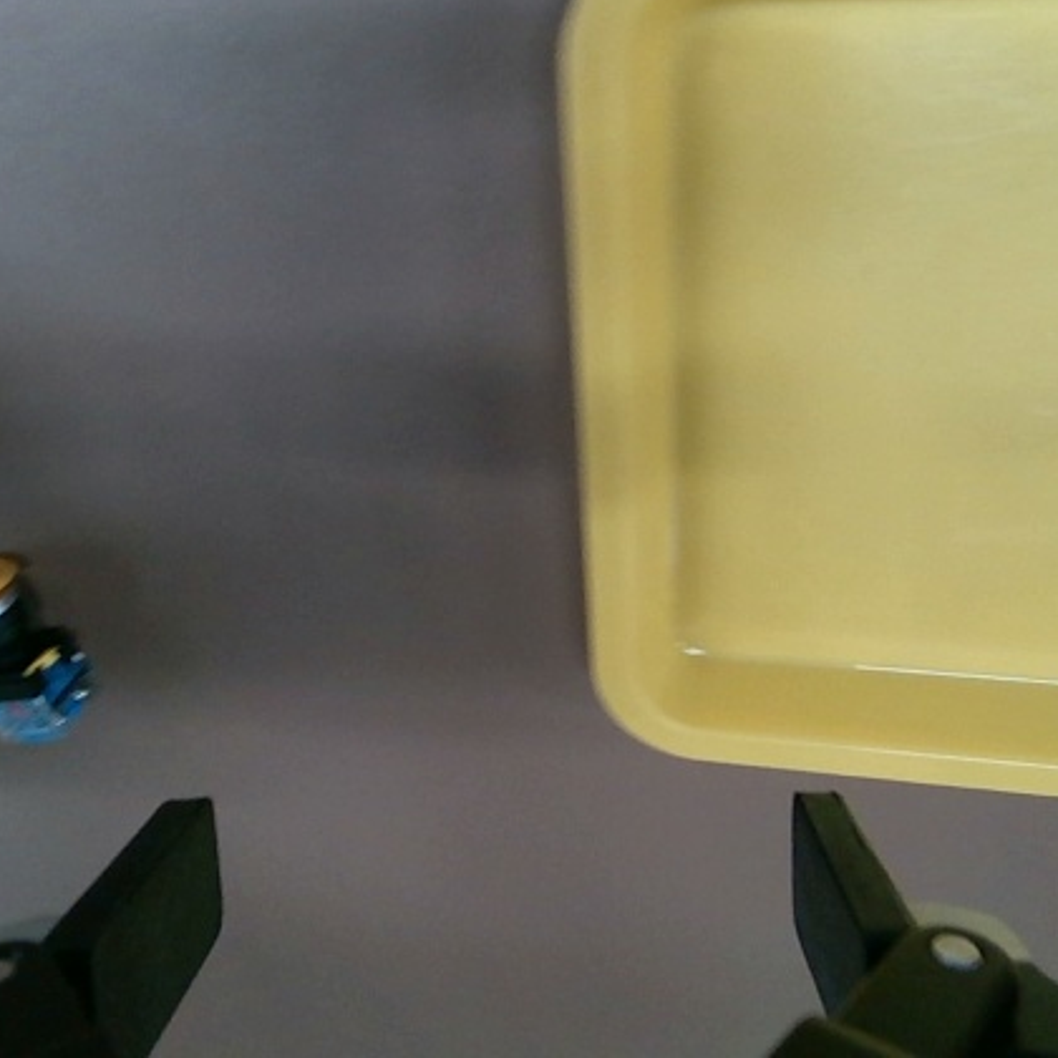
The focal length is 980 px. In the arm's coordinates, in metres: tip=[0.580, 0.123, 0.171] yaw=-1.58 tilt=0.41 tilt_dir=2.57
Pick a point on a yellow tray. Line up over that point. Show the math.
Yellow tray: pixel (628, 356)
Where the gripper would land: (641, 432)
Offset right in the picture: about -0.004 m
Offset up in the picture: about 0.026 m
Picture right, in the arm's axes = (cos(yaw), sin(yaw)) = (cos(-1.58), sin(-1.58)) = (-0.009, -1.000)
Picture up, in the arm's axes = (-sin(yaw), cos(yaw)) = (1.000, -0.009)
Move = offset right * picture right + offset up * picture up = -0.004 * (-0.009, -1.000) + 0.026 * (1.000, -0.009) = (0.026, 0.004) m
Target = tip + move = (0.580, 0.123) + (0.026, 0.004) = (0.606, 0.127) m
Distance to move = sqrt(0.026^2 + 0.004^2) = 0.026 m
Lined up to begin with (within 0.02 m)? 0.026 >= 0.02, so no
